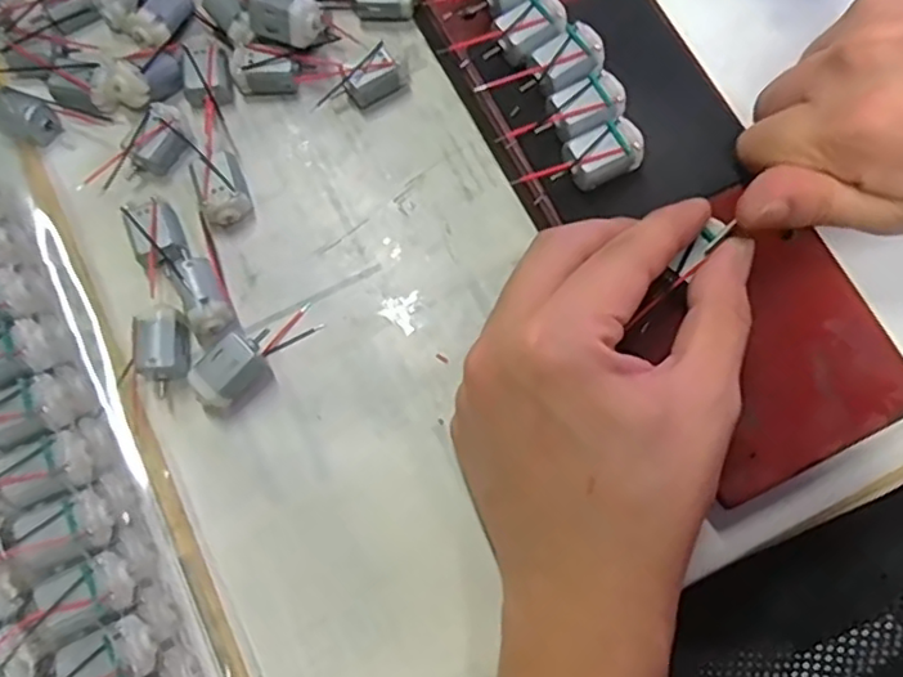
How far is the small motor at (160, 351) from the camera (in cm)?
28.1
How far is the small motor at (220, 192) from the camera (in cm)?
30.1
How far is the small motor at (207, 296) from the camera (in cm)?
28.6
